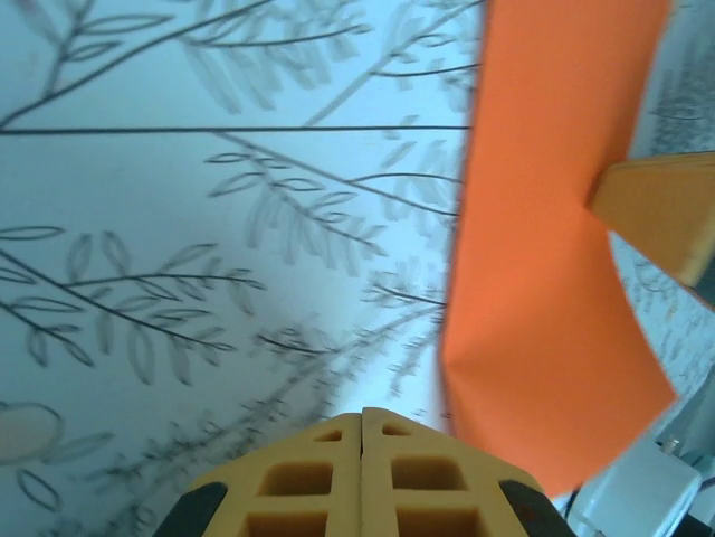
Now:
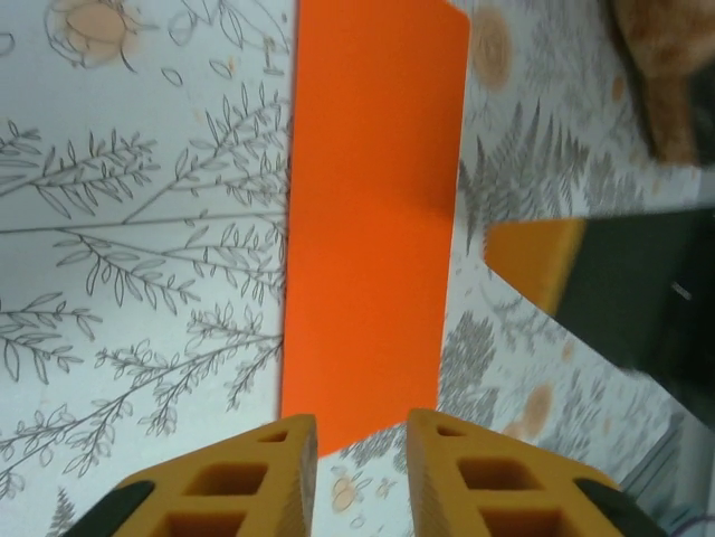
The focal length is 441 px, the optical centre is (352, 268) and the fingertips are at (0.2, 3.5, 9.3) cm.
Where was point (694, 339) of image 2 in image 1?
out of view
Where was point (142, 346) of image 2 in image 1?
[309, 324]
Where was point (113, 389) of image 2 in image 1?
[271, 386]
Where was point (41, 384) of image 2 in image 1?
[180, 385]
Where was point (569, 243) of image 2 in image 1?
out of view
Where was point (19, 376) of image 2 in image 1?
[151, 376]
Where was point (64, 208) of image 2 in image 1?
[226, 93]
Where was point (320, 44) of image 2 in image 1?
out of view
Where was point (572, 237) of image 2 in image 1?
out of view
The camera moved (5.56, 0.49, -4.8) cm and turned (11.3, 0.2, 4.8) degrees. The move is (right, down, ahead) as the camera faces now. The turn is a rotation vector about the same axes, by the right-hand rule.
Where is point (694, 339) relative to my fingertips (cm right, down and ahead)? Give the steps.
In image 1: out of view, so can't triangulate
Depth by eye: about 14.3 cm
Right of the camera = (x - centre x) * depth / focal length = (694 - 352) * 14.3 / 441 = 11.1 cm
Down from the camera = (y - centre y) * depth / focal length = (339 - 268) * 14.3 / 441 = 2.3 cm
Offset = (right, down, depth) - fingertips = (11.1, 2.3, 14.3) - (0.2, 3.5, 9.3) = (10.9, -1.2, 5.0) cm
Between the fingers? no
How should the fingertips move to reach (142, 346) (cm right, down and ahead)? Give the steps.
In image 1: (309, 324)
Lens distortion: small
Corrected for the turn = (309, 324) rotated by (-11.3, -0.2, -4.8) degrees = (314, 420)
Shift in x = 314 - 142 = 172 px
Pixels from centre = 314 - 352 = -38 px
Depth = (focal length * move right - pixels from centre * move ahead) / shift = (441 * 5.56 - (-38) * (-4.8)) / 172 = (2451.96 - 182.4) / 172 = 2269.56 / 172 = 13.2 cm
Right of the camera = (x - centre x) * depth / focal length = (142 - 352) * 13.2 / 441 = -6.3 cm
Down from the camera = (y - centre y) * depth / focal length = (346 - 268) * 13.2 / 441 = 2.3 cm
Offset = (right, down, depth) - fingertips = (-6.3, 2.3, 13.2) - (0.2, 3.5, 9.3) = (-6.5, -1.2, 3.9) cm
Between the fingers? no
